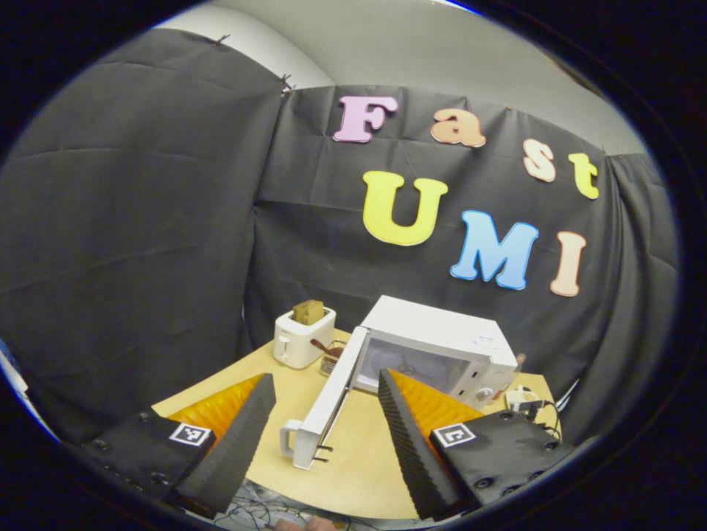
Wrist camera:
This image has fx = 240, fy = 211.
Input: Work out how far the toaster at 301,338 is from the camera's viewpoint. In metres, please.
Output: About 0.653 m
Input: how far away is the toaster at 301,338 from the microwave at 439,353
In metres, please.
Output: About 0.391 m
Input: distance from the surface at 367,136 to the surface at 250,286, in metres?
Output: About 1.032 m
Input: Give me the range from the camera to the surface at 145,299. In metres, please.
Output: About 0.595 m
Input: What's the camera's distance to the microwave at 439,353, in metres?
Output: About 0.503 m
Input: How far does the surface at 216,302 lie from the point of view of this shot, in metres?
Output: About 0.929 m
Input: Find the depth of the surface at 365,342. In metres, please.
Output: About 0.545 m
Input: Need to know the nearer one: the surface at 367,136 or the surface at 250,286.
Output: The surface at 367,136
